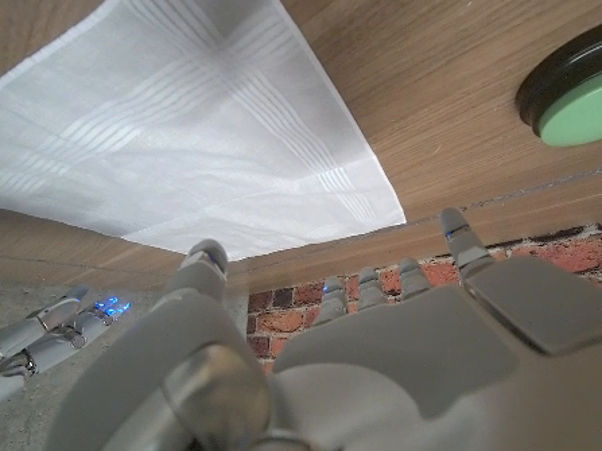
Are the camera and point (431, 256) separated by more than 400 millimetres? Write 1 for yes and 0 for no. 1
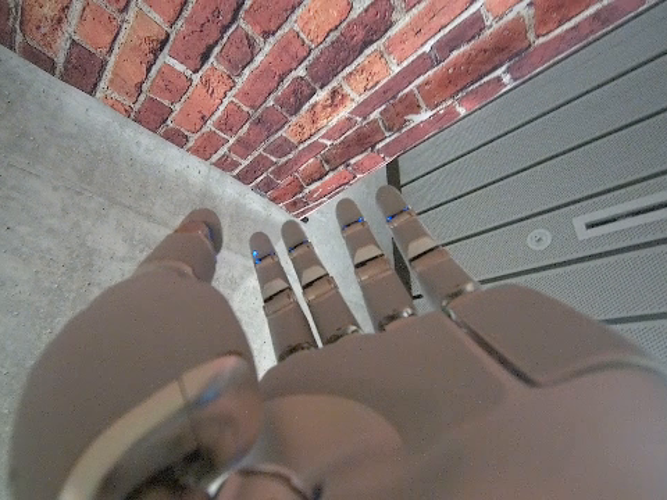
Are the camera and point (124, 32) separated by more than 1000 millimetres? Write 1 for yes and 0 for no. 0
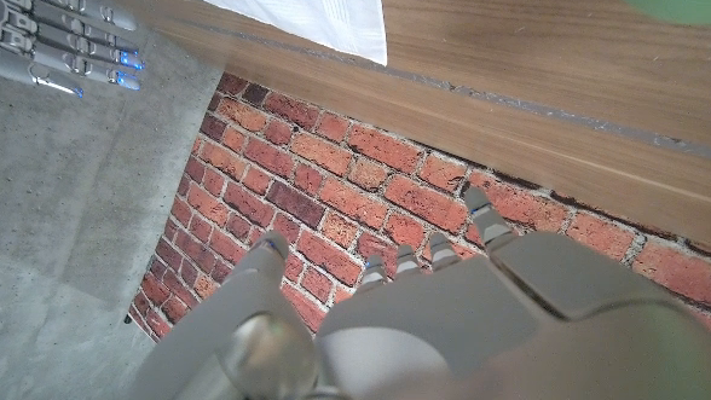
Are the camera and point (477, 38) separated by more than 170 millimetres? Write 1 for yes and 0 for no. 1
